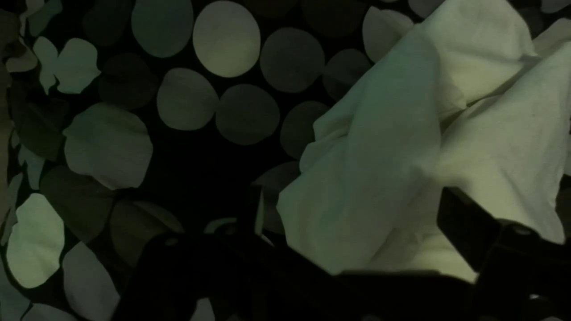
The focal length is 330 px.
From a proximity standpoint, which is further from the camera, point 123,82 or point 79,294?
point 79,294

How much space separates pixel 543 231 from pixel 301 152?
19.3 cm

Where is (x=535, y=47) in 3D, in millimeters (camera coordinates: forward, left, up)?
(288, -218, 100)

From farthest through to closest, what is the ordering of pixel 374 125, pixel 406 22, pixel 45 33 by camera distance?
pixel 45 33 > pixel 406 22 > pixel 374 125

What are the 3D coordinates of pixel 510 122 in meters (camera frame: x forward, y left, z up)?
(0.223, -0.151, 0.027)

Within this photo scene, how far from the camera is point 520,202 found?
226 millimetres

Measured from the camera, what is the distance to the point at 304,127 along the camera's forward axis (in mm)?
285

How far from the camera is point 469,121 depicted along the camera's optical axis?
0.763 ft

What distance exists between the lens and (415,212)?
245 millimetres

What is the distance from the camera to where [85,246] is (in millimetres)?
305

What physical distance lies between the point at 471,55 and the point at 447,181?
0.339ft

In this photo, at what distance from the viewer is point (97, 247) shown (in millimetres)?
299

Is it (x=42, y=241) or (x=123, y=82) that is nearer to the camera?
(x=123, y=82)

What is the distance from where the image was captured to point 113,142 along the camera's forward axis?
284 millimetres

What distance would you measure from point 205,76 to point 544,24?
11.44 inches

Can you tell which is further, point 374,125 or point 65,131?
point 65,131

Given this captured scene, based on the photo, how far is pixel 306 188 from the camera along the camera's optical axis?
247 mm

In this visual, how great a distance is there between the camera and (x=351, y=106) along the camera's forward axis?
25.6 cm

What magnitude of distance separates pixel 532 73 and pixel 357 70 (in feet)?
0.411

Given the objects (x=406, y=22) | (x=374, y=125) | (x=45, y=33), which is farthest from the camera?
(x=45, y=33)

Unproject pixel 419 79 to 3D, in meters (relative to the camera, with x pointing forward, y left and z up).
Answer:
(0.218, -0.088, 0.055)

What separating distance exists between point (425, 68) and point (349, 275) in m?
0.176

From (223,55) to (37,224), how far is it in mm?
248
